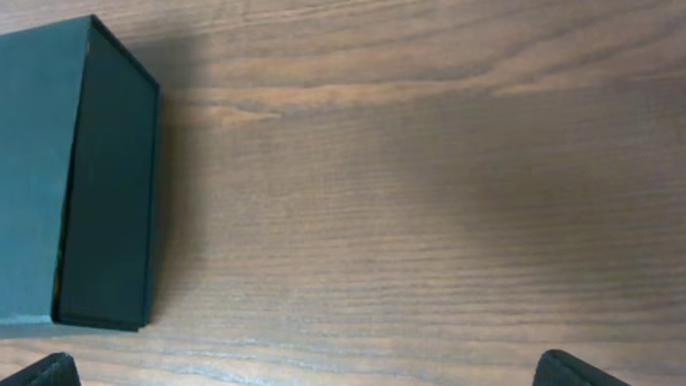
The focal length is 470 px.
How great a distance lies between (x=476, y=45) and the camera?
0.317 metres

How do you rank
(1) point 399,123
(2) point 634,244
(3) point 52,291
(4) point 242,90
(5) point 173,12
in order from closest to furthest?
(3) point 52,291, (2) point 634,244, (1) point 399,123, (4) point 242,90, (5) point 173,12

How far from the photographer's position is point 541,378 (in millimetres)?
92

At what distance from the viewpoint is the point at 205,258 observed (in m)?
0.297

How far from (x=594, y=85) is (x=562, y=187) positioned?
0.224 feet

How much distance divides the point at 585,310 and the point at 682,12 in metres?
0.191

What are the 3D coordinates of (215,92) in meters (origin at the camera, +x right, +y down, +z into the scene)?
(-0.093, -0.073, 0.337)

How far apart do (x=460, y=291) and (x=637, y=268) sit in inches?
3.61

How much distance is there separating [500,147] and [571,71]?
0.065m

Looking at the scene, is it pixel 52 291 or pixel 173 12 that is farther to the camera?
pixel 173 12

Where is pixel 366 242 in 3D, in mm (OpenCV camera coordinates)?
(14, 30, 285)

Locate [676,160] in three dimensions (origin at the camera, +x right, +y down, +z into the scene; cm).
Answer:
(18.3, -1.7, 27.6)

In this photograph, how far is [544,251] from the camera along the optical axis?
10.63 inches

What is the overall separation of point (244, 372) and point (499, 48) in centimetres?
25.9

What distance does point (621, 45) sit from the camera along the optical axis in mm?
302

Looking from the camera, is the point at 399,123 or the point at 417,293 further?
the point at 399,123

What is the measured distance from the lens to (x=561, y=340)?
0.254 meters

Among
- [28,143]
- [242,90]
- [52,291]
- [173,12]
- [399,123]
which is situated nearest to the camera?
[52,291]

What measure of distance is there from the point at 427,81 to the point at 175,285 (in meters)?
0.212

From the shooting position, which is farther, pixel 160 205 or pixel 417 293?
pixel 160 205

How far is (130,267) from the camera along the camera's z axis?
0.905ft

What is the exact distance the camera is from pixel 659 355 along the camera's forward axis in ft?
0.807

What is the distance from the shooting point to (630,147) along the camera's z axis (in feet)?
0.924
